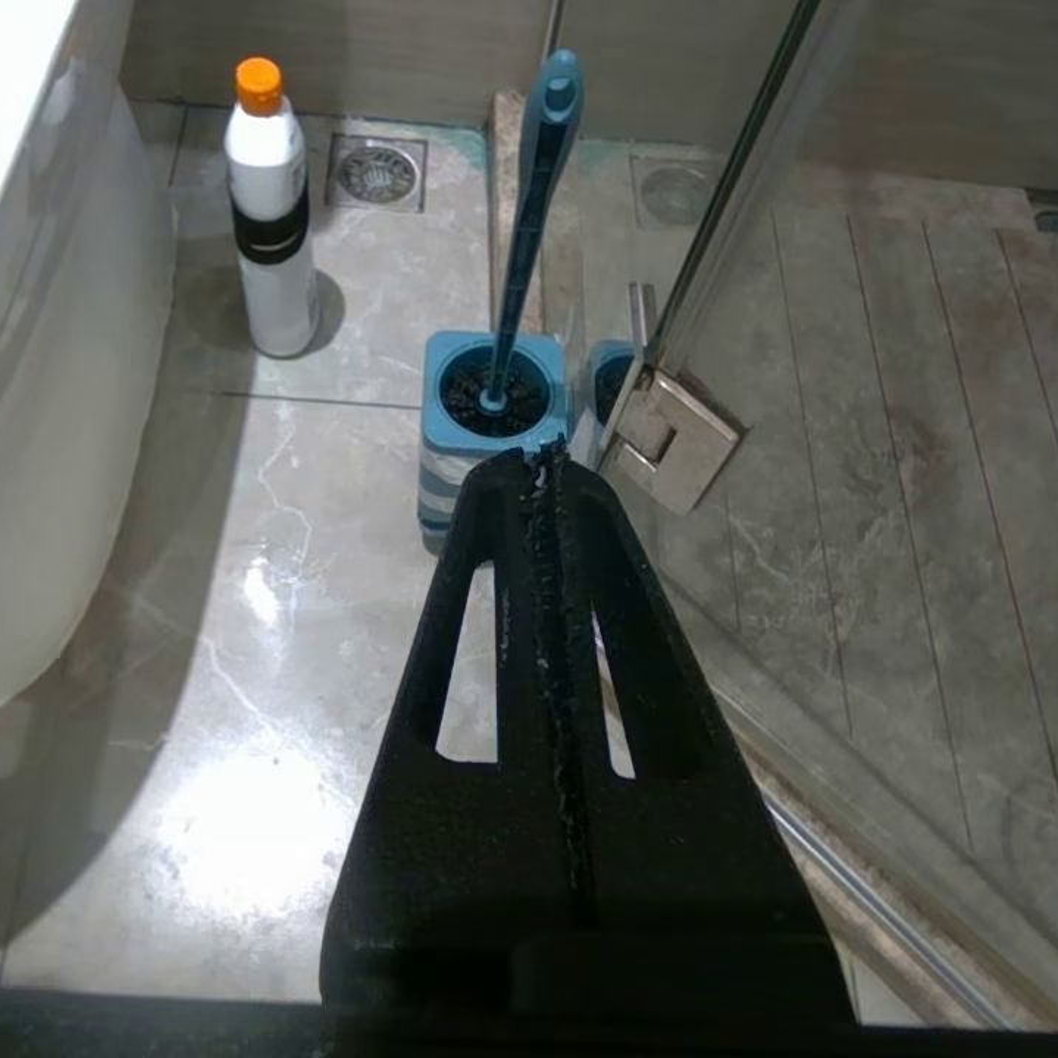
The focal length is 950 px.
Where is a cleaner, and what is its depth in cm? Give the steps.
Position in the image: (263, 127)
Edge pixels: (233, 210), (307, 202)
Span in pixels = √((307 - 233)² + (210 - 202)²) = 74 px
Real span ≈ 5.5 cm
Distance = focal length × real span / span in pixels = 950 × 5.5 / 74 = 70.6 cm
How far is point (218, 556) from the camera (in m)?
0.758
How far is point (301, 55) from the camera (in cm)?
90.7
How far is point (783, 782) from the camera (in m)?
0.685
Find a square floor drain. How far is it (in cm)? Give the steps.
Position in the image: (373, 174)
Edge pixels: (329, 170), (422, 176)
Span in pixels = √((422 - 329)² + (176 - 170)²) = 93 px
Real span ≈ 9.4 cm
Distance = focal length × real span / span in pixels = 950 × 9.4 / 93 = 96.0 cm
